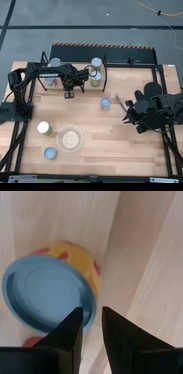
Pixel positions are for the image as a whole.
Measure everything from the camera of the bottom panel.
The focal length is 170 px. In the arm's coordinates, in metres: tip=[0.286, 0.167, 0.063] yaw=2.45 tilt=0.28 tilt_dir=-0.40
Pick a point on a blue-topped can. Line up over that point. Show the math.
Blue-topped can: at (49, 299)
Going straight down, the gripper lands at: (104, 276)
Error right in the picture ≈ -0.034 m
Error up in the picture ≈ 0.000 m
Picture right, in the arm's axes = (cos(yaw), sin(yaw)) = (cos(2.45), sin(2.45)) = (-0.770, 0.638)
Picture up, in the arm's axes = (-sin(yaw), cos(yaw)) = (-0.638, -0.770)
Move = error right × picture right + error up × picture up = -0.034 × (-0.770, 0.638) + 0.000 × (-0.638, -0.770) = (0.026, -0.022) m
Target = tip + move = (0.286, 0.167) + (0.026, -0.022) = (0.312, 0.145) m
Distance to move = √(0.026² + (-0.022)²) = 0.034 m
Already lined up (within 0.02 m)? 0.034 ≥ 0.02, so no
